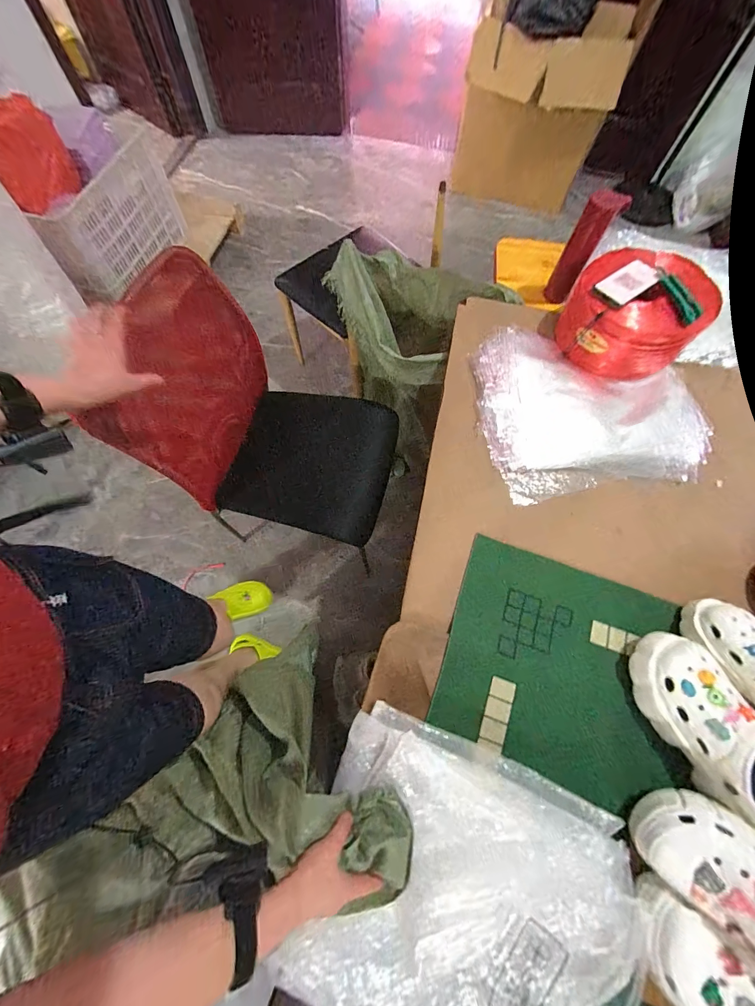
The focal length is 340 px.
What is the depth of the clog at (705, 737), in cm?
51.3
